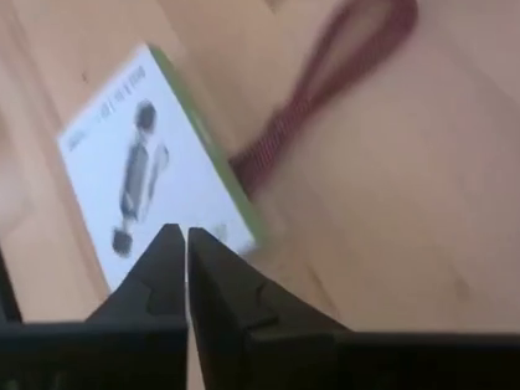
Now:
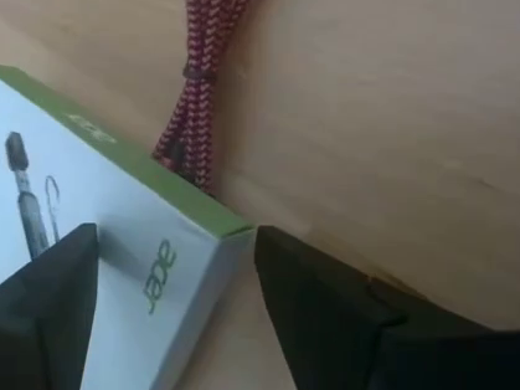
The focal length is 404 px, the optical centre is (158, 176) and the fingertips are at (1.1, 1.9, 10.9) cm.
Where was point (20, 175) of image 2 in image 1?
[142, 134]
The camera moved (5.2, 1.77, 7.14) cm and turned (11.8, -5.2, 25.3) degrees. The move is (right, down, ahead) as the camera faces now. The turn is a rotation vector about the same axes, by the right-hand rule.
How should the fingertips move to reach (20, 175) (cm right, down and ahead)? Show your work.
Same point in image 1: (142, 134)
Lens distortion: small
Corrected for the turn = (142, 134) rotated by (-11.8, 5.2, -25.3) degrees = (179, 218)
Shift in x = 179 − 20 = 159 px
Pixels from centre = 179 − 158 = 21 px
Depth = (focal length × move right − pixels from centre × move ahead) / shift = (404 × 5.2 − 21 × 7.14) / 159 = (2100.8 − 149.94) / 159 = 1950.86 / 159 = 12.3 cm
Right of the camera = (x − centre x) × depth / focal length = (20 − 158) × 12.3 / 404 = -4.2 cm
Down from the camera = (y − centre y) × depth / focal length = (175 − 176) × 12.3 / 404 = 0.0 cm
Offset = (right, down, depth) − fingertips = (-4.2, 0.0, 12.3) − (1.1, 1.9, 10.9) = (-5.3, -1.9, 1.4) cm
Between the fingers? no
